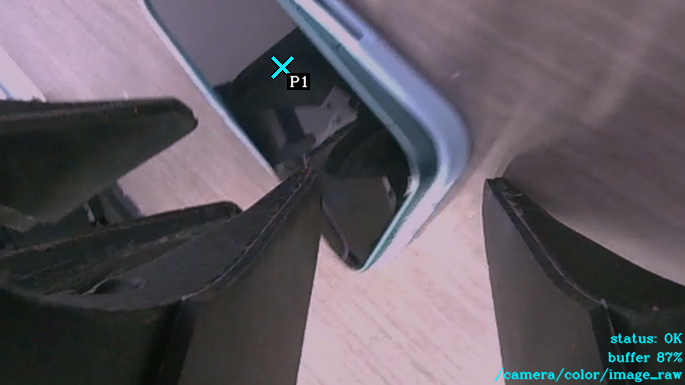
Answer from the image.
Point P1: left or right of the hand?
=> Left
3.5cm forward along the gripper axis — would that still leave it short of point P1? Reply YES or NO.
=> YES
